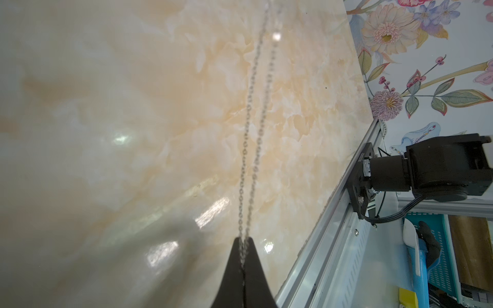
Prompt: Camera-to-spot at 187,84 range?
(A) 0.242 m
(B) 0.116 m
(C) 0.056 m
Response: (B)

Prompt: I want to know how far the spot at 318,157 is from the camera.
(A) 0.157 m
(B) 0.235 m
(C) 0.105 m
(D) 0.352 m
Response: (B)

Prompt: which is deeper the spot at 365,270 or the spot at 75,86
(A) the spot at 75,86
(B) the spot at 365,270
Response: (B)

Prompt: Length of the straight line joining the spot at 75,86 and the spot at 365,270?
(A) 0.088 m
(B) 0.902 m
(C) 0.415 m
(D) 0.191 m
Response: (C)

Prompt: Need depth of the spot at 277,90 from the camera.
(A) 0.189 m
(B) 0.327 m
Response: (A)

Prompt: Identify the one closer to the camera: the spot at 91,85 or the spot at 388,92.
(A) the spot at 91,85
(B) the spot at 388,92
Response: (A)

